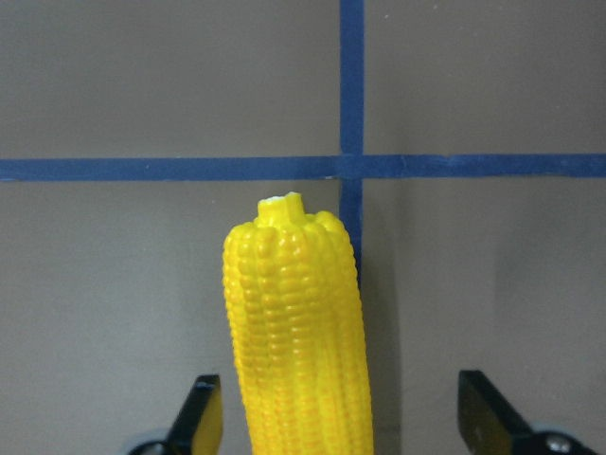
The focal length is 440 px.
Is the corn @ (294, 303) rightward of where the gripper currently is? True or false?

False.

